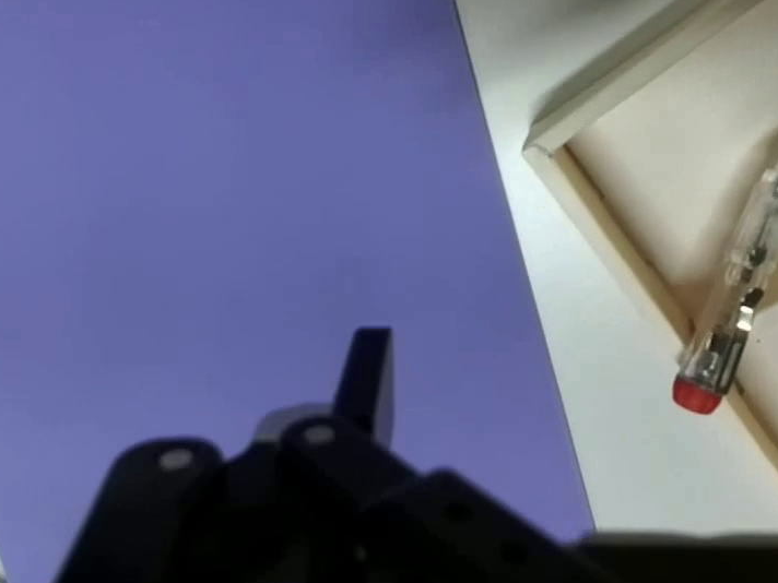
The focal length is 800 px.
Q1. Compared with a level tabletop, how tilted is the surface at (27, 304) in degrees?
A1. 1

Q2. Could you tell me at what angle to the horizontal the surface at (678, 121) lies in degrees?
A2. 1

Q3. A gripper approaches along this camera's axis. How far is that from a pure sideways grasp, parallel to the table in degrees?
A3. 63

